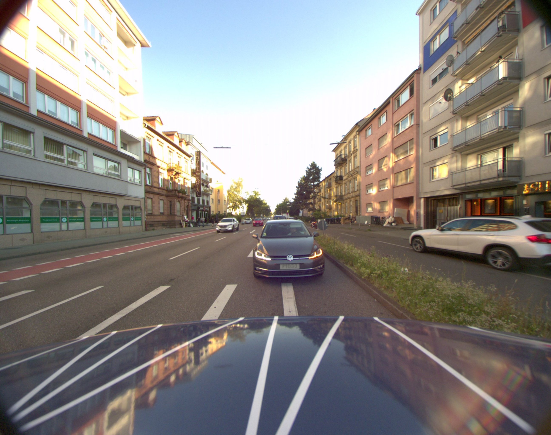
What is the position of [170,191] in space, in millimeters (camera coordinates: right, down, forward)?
(-15420, -4120, 28183)

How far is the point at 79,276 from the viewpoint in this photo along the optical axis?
6.10 m

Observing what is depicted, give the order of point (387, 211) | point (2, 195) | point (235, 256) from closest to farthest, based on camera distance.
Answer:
point (235, 256) → point (2, 195) → point (387, 211)

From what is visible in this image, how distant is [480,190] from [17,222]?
29.8 meters

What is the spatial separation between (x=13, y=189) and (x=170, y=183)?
1900cm

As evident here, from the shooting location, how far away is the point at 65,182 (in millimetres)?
13982

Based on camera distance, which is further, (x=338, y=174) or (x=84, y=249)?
(x=338, y=174)

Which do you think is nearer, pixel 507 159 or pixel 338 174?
pixel 507 159

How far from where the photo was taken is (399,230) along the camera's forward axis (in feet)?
63.5

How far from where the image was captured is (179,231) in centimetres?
2475

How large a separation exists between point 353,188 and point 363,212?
17.2 ft

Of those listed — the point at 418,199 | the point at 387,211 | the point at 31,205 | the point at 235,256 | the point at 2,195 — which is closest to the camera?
the point at 235,256

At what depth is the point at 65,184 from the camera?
1400 cm

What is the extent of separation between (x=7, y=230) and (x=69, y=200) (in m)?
3.91

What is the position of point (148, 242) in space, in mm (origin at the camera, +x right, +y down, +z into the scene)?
(-10115, 1760, 15305)

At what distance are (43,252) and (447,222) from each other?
92.9ft

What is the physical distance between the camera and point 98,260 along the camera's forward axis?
28.2ft

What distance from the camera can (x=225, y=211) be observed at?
177 ft

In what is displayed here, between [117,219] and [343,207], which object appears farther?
[343,207]

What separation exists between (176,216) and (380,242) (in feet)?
87.8

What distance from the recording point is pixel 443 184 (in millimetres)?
16165

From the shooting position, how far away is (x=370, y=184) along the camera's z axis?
28965 millimetres

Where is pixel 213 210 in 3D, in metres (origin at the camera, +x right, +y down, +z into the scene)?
(-16.06, -2.33, 49.02)
